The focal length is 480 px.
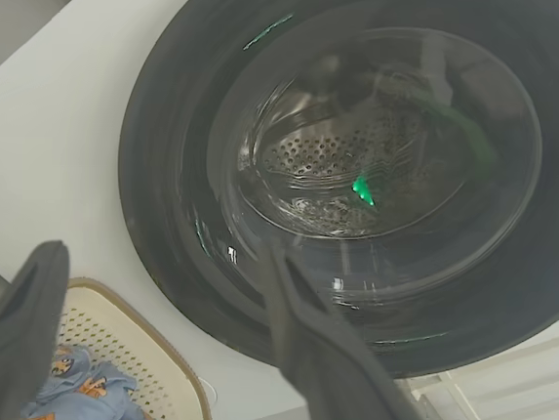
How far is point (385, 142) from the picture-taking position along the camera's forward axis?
0.524 m

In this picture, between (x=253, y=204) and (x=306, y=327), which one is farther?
(x=253, y=204)

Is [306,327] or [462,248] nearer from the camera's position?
[306,327]

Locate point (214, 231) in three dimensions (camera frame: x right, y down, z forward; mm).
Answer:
(-68, 23, 505)

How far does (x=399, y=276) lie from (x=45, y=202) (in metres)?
0.411

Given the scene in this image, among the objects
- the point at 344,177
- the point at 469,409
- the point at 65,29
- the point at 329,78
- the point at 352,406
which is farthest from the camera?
the point at 469,409

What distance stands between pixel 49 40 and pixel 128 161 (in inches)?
5.20

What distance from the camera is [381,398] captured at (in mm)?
71

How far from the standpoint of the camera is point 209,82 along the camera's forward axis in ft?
1.363

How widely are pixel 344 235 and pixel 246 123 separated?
19.3 cm

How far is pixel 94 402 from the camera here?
0.503 metres

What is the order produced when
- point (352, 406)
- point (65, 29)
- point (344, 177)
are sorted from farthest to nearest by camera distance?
1. point (344, 177)
2. point (65, 29)
3. point (352, 406)

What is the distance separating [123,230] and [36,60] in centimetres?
20.6

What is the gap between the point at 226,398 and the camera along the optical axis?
709 mm

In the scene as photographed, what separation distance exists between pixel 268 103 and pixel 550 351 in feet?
6.614

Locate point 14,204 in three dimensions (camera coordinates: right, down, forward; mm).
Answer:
(-297, -5, 496)

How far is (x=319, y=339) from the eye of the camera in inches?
3.11

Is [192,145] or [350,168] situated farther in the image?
[350,168]

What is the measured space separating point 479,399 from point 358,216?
6.545ft

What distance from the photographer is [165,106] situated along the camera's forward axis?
0.415m

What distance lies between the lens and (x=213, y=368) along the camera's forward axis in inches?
26.31

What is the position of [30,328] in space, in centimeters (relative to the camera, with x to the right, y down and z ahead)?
(-4.3, 2.1, 7.7)

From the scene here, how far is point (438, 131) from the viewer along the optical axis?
50.9 centimetres
